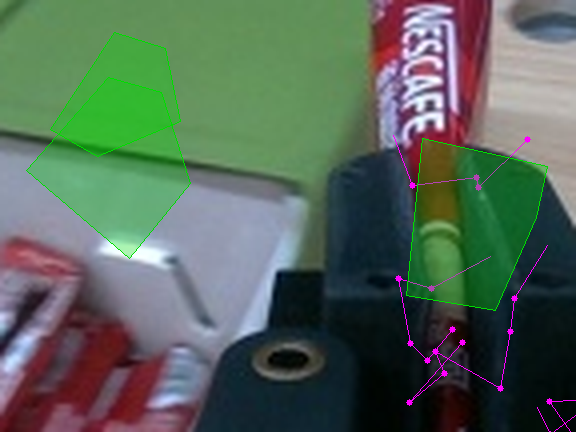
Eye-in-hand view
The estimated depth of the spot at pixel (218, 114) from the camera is 8.9 inches.
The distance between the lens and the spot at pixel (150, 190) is 9.4 inches.
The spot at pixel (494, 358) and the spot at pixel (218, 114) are 6.1 inches apart.
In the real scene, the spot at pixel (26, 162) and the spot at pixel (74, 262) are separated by 1.7 inches, point to point.
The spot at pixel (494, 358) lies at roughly 3.1 inches from the camera.
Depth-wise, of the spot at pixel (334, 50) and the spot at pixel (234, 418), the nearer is the spot at pixel (234, 418).
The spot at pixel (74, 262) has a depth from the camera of 11.0 inches.
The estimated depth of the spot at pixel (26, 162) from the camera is 9.8 inches.
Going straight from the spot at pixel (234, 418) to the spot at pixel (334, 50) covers 7.2 inches.
